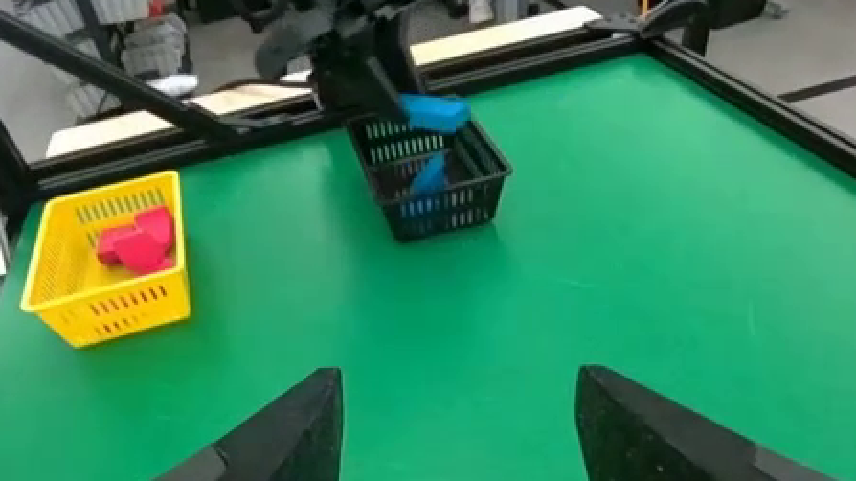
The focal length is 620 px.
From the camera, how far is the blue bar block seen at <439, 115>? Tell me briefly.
Estimated at 45.4 centimetres.
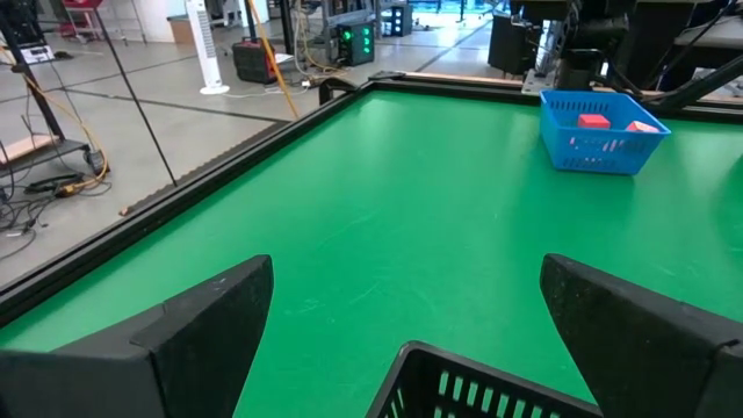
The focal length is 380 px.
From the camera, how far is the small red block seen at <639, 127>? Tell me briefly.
Estimated at 41.4 centimetres.
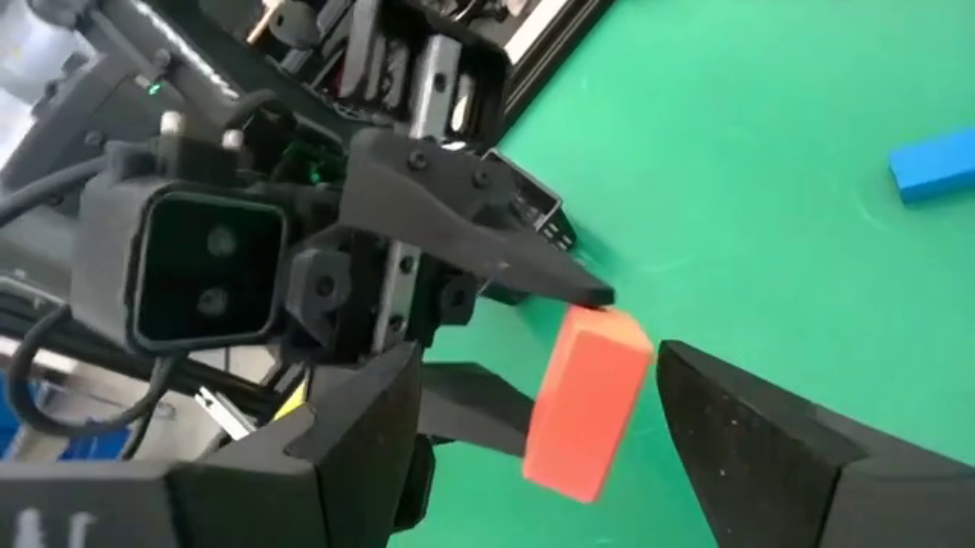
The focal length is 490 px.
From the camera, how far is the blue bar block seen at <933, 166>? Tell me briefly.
Estimated at 25.8 centimetres.
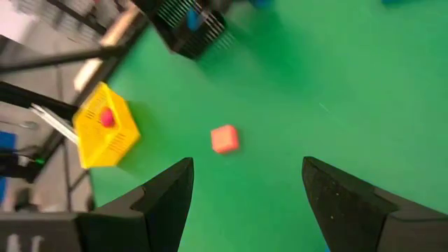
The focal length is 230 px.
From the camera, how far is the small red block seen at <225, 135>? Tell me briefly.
Estimated at 30.0 centimetres.
